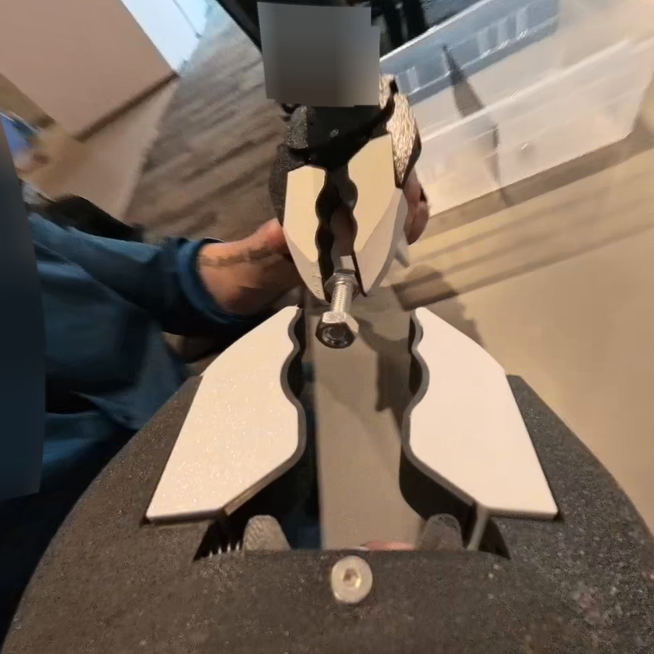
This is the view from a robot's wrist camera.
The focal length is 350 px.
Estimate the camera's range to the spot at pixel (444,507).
0.066 metres.

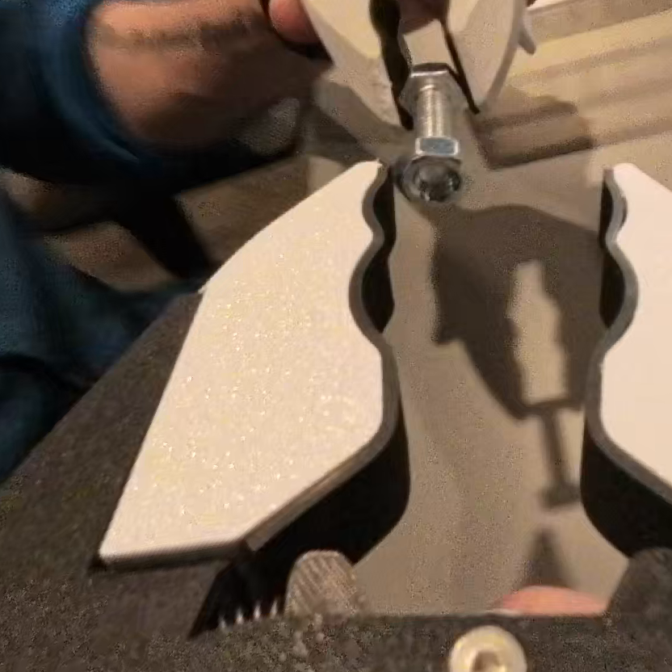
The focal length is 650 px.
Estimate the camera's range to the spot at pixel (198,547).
0.072 metres.

